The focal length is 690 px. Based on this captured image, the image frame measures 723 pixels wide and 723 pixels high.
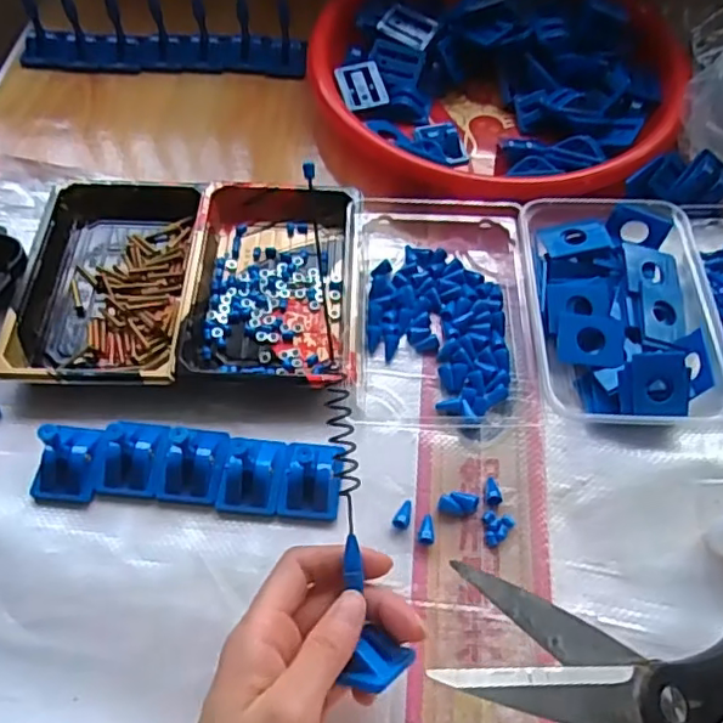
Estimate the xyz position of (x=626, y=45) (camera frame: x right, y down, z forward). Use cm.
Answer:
(22.2, -26.5, 56.7)

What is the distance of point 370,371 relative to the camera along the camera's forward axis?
1.447ft

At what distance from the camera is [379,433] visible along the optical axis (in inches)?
16.43

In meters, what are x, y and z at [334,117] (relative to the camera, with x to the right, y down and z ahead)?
(-0.020, -0.186, 0.523)

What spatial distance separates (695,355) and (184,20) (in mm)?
491

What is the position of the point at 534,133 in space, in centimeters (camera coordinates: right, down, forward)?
(13.9, -18.4, 55.0)

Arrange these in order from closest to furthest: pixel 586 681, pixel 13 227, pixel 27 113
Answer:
pixel 586 681
pixel 13 227
pixel 27 113

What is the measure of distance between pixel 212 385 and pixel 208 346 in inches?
1.01

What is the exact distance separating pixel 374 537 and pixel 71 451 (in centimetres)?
17.8

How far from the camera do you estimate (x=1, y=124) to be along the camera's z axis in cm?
56.2

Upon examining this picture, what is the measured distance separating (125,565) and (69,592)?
1.18 inches

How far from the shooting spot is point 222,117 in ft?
1.891

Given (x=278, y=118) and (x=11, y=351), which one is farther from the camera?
(x=278, y=118)

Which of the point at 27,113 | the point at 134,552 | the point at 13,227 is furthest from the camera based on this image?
the point at 27,113

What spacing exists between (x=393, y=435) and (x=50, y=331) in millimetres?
239

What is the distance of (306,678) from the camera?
0.273m

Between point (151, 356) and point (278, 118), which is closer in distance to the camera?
point (151, 356)

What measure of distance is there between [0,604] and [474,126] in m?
0.465

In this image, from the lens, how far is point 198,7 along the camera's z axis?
1.914ft

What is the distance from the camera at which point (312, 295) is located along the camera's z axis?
469 millimetres

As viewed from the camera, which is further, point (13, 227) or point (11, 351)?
point (13, 227)

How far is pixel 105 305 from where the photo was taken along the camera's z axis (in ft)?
1.517

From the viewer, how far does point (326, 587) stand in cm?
32.2
